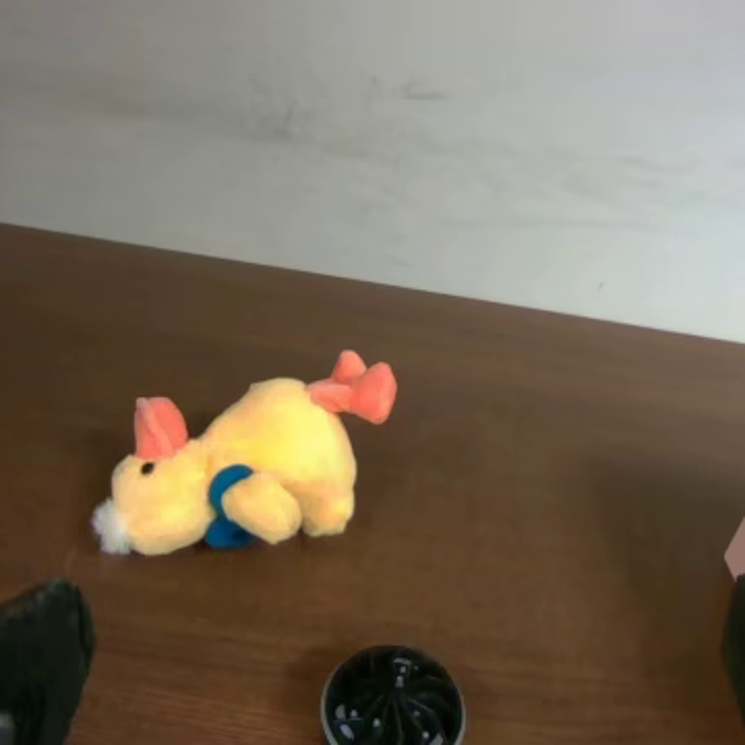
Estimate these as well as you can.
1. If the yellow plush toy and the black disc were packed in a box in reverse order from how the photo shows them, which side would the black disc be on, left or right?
left
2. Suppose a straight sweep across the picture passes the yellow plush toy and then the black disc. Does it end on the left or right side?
right
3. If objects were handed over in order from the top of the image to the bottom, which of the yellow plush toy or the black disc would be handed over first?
the yellow plush toy
